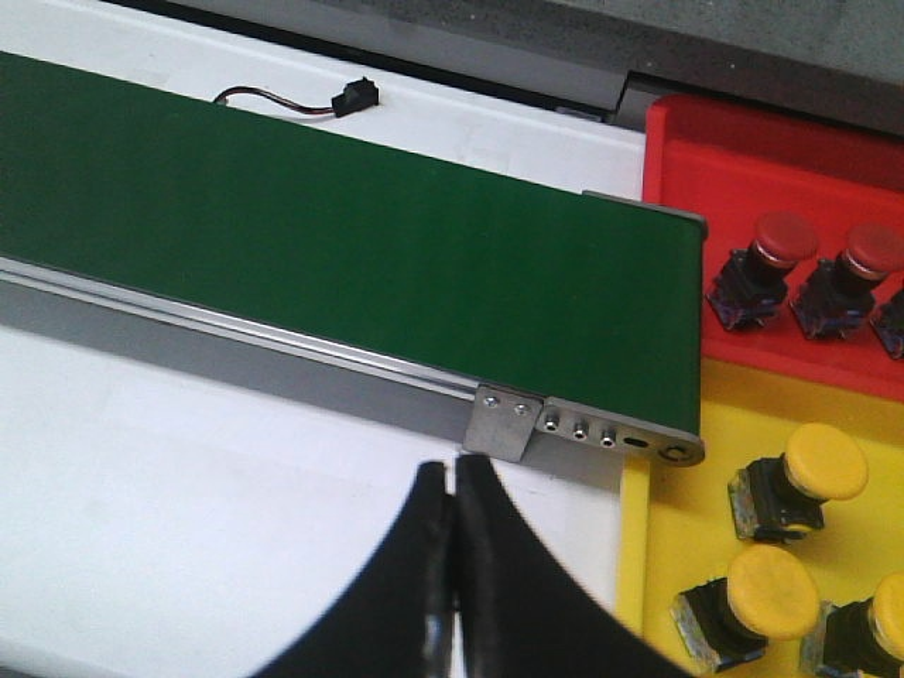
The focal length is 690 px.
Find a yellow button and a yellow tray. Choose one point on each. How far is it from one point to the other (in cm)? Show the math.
Yellow button: pixel (773, 596), depth: about 29.2 cm
Yellow tray: pixel (680, 544), depth: about 37.7 cm
Offset in the image plane: about 1.3 cm
Depth offset = 37.7 - 29.2 = 8.5 cm
Straight-line distance = sqrt(offset in the image plane^2 + depth offset^2) = sqrt(1.3^2 + 8.5^2) = 8.6 cm
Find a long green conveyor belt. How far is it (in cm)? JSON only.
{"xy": [149, 198], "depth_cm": 39.2}
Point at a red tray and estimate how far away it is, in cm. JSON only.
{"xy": [729, 163], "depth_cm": 56.3}
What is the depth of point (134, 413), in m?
0.39
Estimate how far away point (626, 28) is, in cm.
50.5
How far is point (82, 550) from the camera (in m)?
0.35
